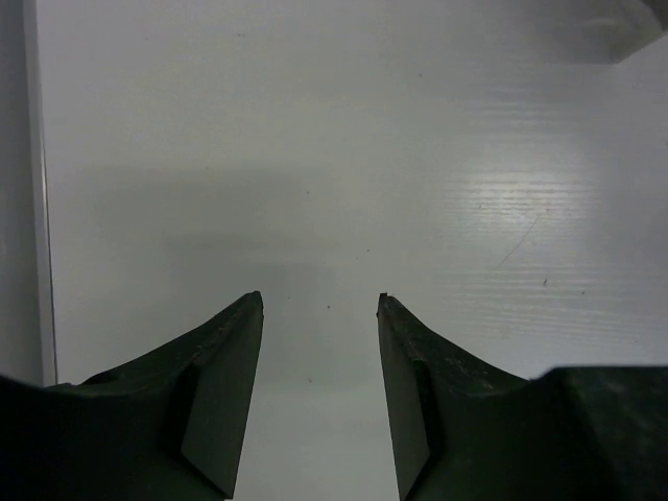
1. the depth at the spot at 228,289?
0.245 meters from the camera.
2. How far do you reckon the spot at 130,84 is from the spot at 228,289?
Around 0.134 meters, point to point.
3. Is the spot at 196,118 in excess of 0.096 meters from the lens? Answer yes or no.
yes
